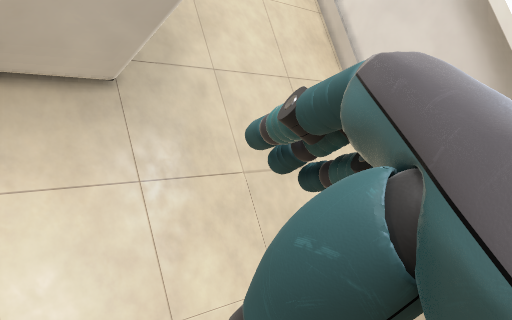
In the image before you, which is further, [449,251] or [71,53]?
[71,53]

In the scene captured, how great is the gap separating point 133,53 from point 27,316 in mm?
785

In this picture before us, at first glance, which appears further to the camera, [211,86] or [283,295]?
[211,86]

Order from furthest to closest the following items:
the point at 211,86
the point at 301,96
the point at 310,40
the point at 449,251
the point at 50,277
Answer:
1. the point at 310,40
2. the point at 211,86
3. the point at 50,277
4. the point at 301,96
5. the point at 449,251

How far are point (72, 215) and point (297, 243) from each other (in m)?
1.334

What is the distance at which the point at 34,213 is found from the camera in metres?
1.243

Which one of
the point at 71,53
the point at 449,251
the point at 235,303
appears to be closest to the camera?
the point at 449,251

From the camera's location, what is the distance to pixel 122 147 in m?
1.489

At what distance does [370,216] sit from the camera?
8.1cm

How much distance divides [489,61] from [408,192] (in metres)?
2.214

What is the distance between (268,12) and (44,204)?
1.485m

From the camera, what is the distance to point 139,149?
152.7cm

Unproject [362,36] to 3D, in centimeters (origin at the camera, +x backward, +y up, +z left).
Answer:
(-247.3, 66.2, -57.1)

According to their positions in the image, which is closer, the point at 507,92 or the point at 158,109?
the point at 158,109

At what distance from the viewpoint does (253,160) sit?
1848 mm

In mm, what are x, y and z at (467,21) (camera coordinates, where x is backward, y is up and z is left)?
(-2072, 622, -950)

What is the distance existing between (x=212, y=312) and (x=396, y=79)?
4.831 feet

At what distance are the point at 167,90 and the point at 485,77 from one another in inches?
54.30

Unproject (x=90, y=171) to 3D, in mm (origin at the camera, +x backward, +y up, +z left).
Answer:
(-1389, -35, 498)

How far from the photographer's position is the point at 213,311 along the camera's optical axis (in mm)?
1481

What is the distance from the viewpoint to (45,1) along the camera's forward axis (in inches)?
42.52

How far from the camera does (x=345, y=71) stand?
0.465 feet

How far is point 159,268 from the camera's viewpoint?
141.6 centimetres
